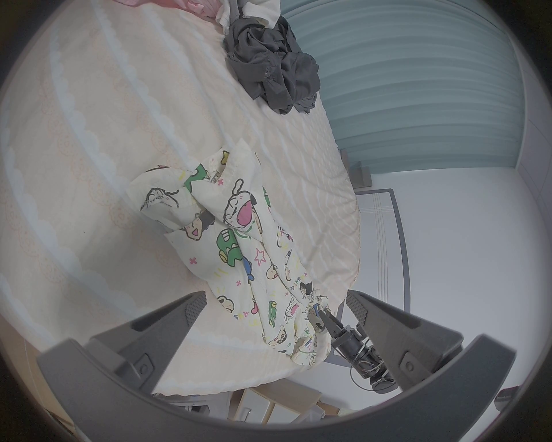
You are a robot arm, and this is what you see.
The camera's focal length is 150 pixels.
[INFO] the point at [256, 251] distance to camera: 20.8 cm
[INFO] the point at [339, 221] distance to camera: 73.2 cm
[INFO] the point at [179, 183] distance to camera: 12.7 cm
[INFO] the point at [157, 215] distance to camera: 11.6 cm
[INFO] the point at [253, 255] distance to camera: 20.1 cm
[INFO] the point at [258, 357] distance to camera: 21.7 cm
